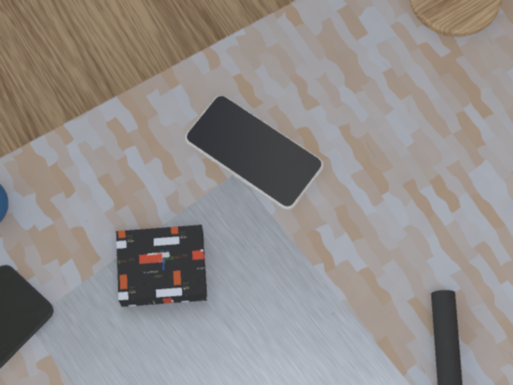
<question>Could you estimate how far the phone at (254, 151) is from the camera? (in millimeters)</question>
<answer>1251</answer>
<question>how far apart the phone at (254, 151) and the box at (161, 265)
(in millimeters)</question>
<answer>165</answer>
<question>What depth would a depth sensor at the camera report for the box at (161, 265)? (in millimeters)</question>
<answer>1187</answer>
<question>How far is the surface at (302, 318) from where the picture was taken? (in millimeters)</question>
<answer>1195</answer>
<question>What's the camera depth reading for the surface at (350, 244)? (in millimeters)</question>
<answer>1222</answer>
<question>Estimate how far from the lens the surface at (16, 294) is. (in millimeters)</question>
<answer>1199</answer>
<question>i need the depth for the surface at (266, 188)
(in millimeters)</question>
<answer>1236</answer>
